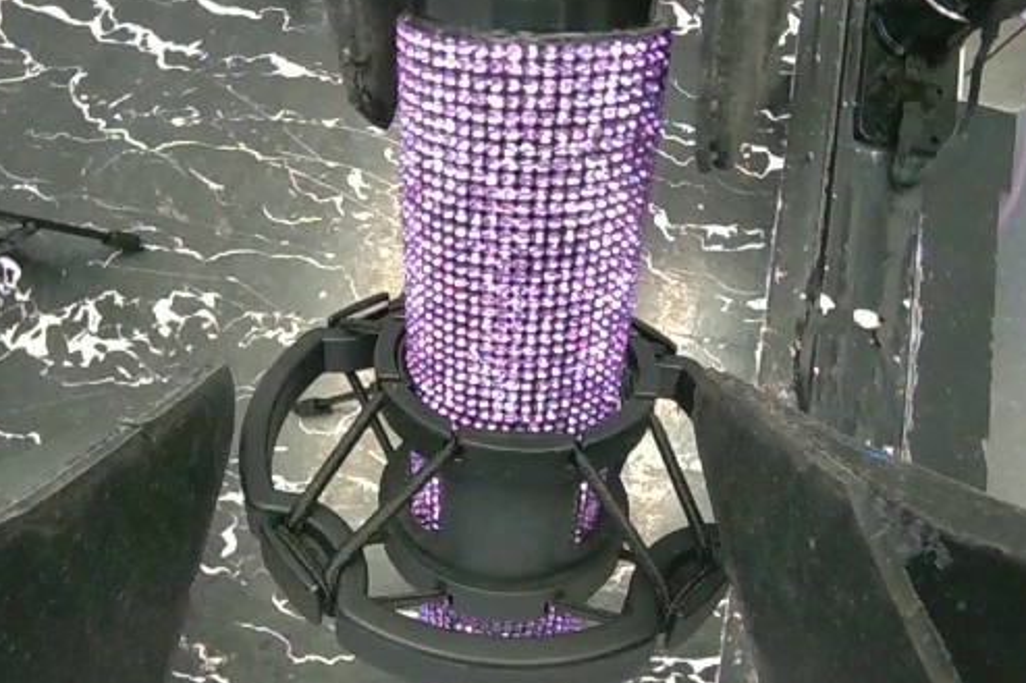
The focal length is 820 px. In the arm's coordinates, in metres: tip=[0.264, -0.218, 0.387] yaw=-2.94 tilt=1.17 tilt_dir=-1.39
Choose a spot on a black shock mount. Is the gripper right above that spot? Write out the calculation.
Black shock mount: at (468, 652)
Spot straight below the gripper: (462, 390)
Error right in the image ≈ 0.001 m
Error up in the image ≈ -0.043 m
Image right, in the arm's axes = (cos(yaw), sin(yaw)) = (cos(-2.94), sin(-2.94)) = (-0.980, -0.200)
Image up, in the arm's axes = (-sin(yaw), cos(yaw)) = (0.200, -0.980)
Move = error right × image right + error up × image up = 0.001 × (-0.980, -0.200) + (-0.043) × (0.200, -0.980) = (-0.010, 0.042) m
Target = tip + move = (0.264, -0.218) + (-0.010, 0.042) = (0.254, -0.176) m
Length of the move = √((-0.010)² + 0.042²) = 0.043 m
Lined up (within 0.02 m)? 0.043 ≥ 0.02, so no
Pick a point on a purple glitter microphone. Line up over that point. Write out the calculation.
Purple glitter microphone: at (520, 202)
Spot straight below the gripper: (462, 390)
Error right in the image ≈ 0.007 m
Error up in the image ≈ 0.019 m
Image right, in the arm's axes = (cos(yaw), sin(yaw)) = (cos(-2.94), sin(-2.94)) = (-0.980, -0.200)
Image up, in the arm's axes = (-sin(yaw), cos(yaw)) = (0.200, -0.980)
Move = error right × image right + error up × image up = 0.007 × (-0.980, -0.200) + 0.019 × (0.200, -0.980) = (-0.003, -0.020) m
Target = tip + move = (0.264, -0.218) + (-0.003, -0.020) = (0.261, -0.238) m
Length of the move = √((-0.003)² + (-0.020)²) = 0.02022 m
Already lined up (within 0.02 m)? 0.02022 ≥ 0.02, so no
